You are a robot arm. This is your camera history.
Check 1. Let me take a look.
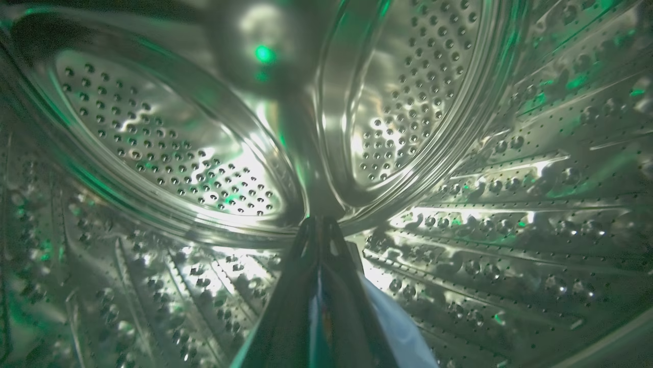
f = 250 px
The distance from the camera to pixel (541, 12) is 20.4 cm.
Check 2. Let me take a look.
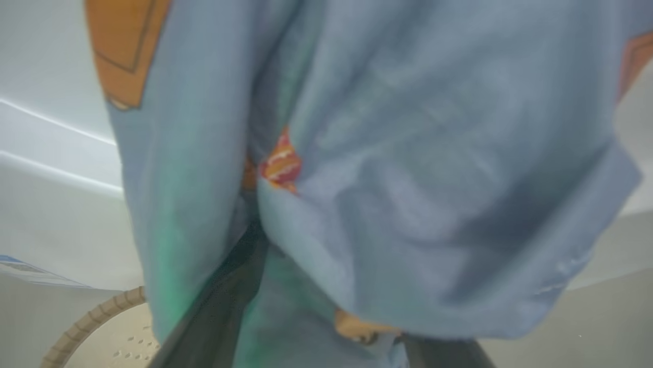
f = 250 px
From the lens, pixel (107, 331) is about 14.7 cm away.
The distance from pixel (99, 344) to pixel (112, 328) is 1.4 cm.
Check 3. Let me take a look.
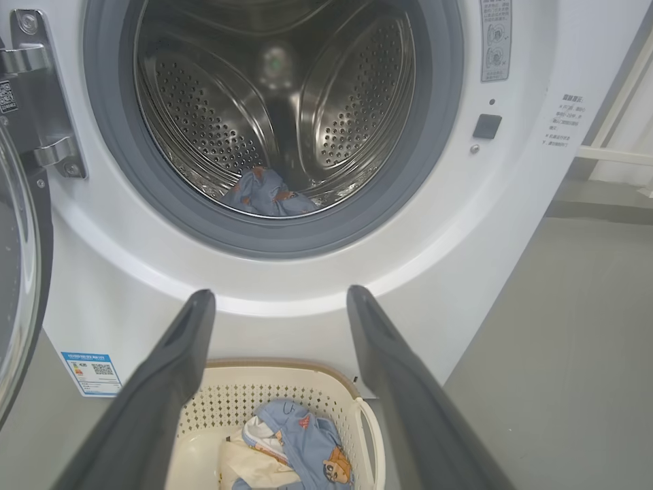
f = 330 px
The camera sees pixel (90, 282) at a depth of 33.6 cm.
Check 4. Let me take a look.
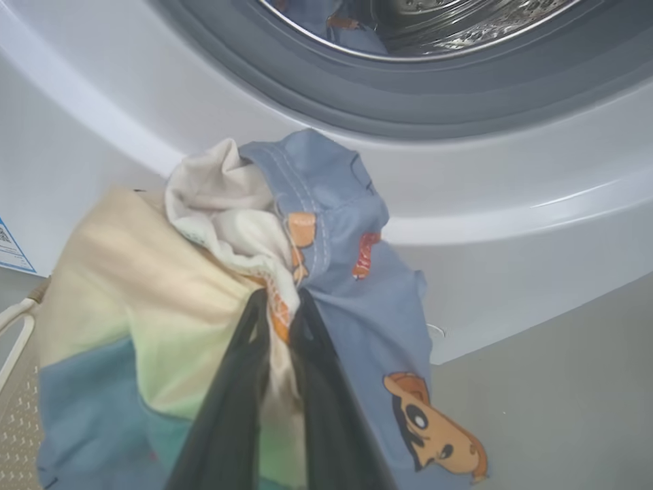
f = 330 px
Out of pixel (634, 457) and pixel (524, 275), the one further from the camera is pixel (634, 457).
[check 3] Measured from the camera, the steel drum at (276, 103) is 55.6 cm away.
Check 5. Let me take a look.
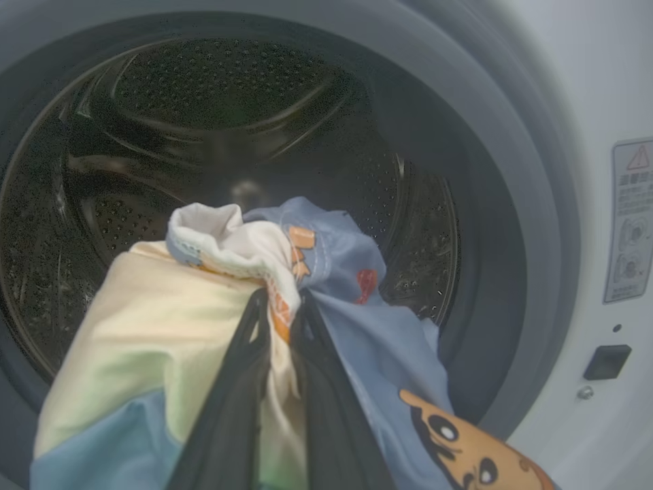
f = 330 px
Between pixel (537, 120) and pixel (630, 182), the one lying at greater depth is pixel (630, 182).
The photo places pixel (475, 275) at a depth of 19.2 cm.
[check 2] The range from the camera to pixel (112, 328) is 14.9 cm.
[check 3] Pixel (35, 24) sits 21.5 cm from the camera.
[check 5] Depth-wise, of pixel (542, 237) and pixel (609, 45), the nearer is pixel (609, 45).
